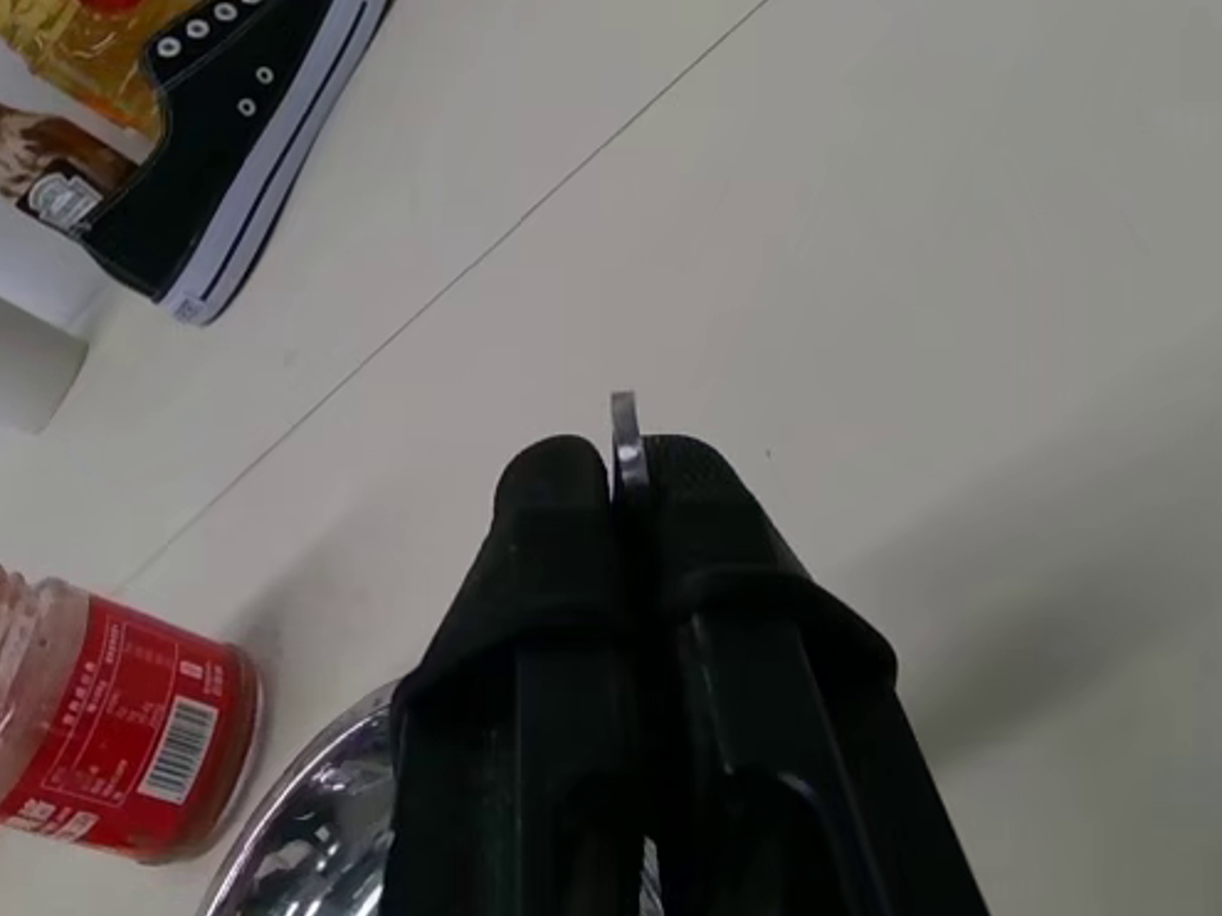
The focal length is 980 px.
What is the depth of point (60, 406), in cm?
66.6
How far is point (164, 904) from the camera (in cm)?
25.9
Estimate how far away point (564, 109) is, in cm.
32.0
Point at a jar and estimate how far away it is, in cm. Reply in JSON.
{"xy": [53, 712], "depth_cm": 23.6}
